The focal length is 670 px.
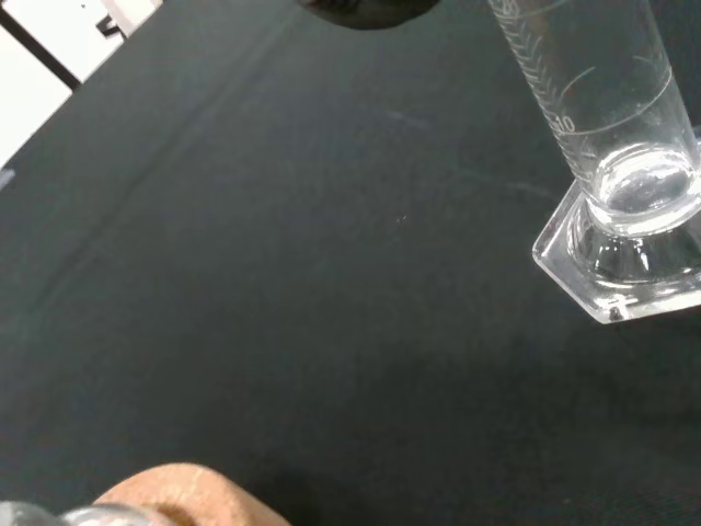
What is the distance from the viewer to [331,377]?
0.708ft

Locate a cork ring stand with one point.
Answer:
(180,499)

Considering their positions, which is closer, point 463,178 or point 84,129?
point 463,178

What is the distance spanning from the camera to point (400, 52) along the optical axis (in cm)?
34.0

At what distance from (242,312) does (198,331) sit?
21 mm

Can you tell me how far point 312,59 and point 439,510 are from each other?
288 mm

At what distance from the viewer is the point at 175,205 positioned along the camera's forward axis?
13.92 inches

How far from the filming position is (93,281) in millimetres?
343

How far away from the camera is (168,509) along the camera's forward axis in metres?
0.17

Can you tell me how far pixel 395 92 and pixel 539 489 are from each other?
208 mm

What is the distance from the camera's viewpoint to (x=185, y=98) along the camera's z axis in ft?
1.48

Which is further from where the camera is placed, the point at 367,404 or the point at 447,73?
the point at 447,73

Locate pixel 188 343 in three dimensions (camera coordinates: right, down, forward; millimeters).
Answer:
(-66, 32, 267)

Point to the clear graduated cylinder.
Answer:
(615, 166)

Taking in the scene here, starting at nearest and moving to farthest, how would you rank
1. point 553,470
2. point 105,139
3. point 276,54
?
point 553,470 → point 276,54 → point 105,139

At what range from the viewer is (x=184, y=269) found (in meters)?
0.31

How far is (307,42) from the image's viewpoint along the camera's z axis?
0.41m

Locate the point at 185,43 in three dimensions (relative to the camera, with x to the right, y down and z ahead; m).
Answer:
(-0.132, -0.174, 0.529)

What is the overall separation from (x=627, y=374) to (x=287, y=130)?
0.744 feet
